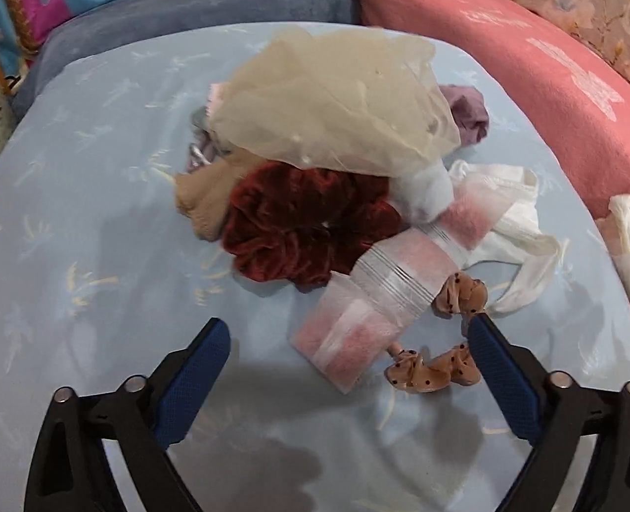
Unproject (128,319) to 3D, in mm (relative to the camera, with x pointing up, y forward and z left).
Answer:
(-38, 147, 107)

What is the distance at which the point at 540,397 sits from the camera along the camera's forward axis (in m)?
0.06

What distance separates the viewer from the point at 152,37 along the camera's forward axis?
35.3 cm

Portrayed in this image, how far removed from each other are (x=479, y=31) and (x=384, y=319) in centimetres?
49.9

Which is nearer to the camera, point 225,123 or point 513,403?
point 513,403

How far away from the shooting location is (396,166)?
11.9 cm

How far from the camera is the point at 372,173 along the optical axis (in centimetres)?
12.2

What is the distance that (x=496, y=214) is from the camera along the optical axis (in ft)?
0.51

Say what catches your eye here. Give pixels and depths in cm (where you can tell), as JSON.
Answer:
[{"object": "light blue cushion", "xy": [71, 206]}, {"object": "dark red velvet scrunchie", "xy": [303, 225], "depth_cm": 13.8}, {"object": "pink-and-white sock", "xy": [382, 295], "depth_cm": 13.6}, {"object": "beige gauze cloth", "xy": [338, 107], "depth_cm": 11.0}, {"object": "mauve cloth", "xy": [467, 112], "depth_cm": 17.1}, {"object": "dotted tan scrunchie", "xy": [437, 364], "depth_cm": 13.6}]

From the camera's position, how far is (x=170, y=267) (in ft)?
0.54

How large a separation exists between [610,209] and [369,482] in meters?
0.36

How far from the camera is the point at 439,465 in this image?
0.12 m

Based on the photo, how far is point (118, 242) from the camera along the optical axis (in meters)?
0.17

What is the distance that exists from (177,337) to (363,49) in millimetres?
177

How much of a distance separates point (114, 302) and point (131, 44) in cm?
38.7

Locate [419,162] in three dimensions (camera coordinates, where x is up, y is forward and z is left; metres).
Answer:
(0.040, 0.121, -0.045)

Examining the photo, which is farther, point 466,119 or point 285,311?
point 466,119

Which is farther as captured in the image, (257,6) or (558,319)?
(257,6)
